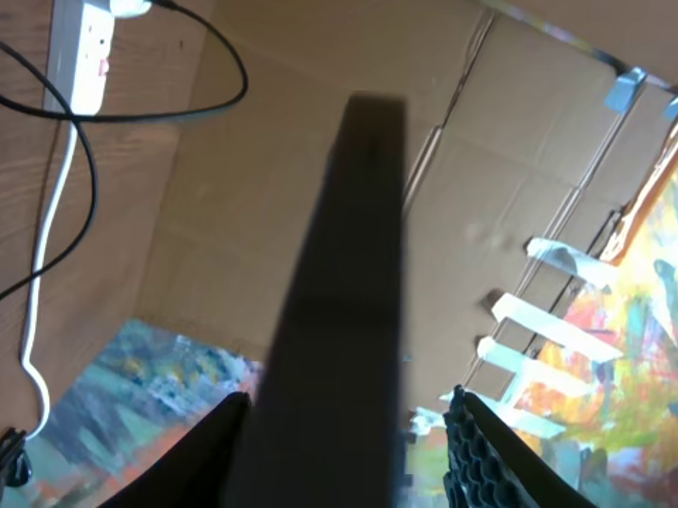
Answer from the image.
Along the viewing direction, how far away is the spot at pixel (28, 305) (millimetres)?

506 mm

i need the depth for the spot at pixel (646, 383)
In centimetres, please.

105.6 cm

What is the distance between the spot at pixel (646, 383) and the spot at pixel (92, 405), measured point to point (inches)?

51.0 in

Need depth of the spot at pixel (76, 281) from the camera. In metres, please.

0.617 m

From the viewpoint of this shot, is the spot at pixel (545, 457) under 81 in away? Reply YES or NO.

YES

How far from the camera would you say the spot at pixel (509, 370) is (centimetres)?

103.8 cm

